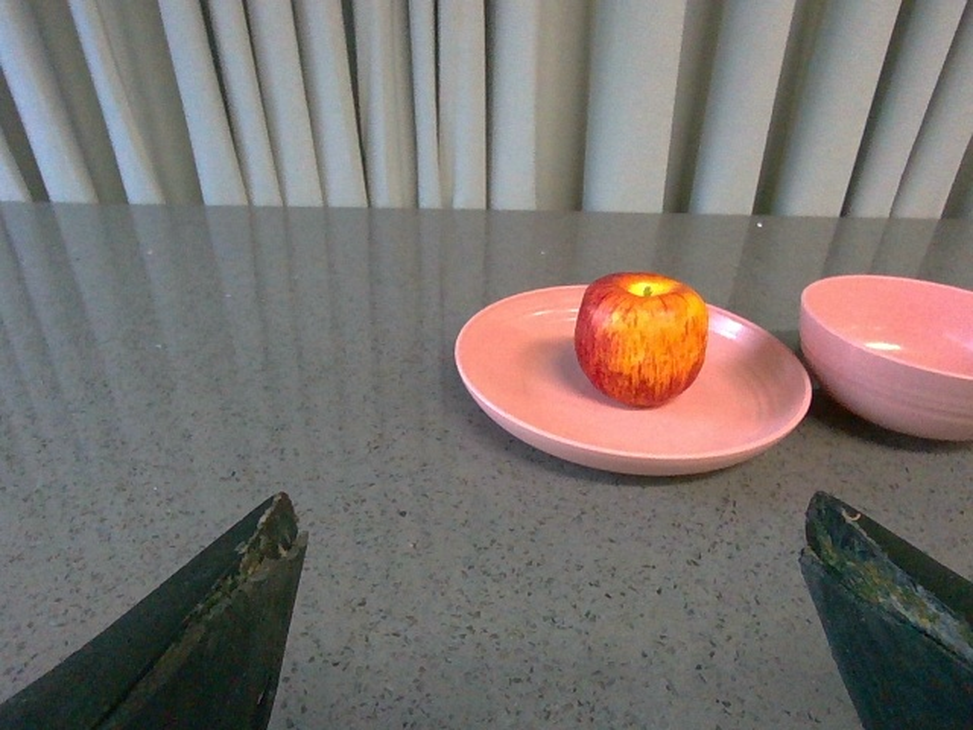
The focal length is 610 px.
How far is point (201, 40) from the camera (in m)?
0.62
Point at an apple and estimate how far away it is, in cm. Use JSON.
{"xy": [640, 338], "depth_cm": 30.2}
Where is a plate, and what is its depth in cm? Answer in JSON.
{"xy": [523, 382], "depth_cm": 35.9}
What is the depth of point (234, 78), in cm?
63.9
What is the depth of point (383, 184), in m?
0.70
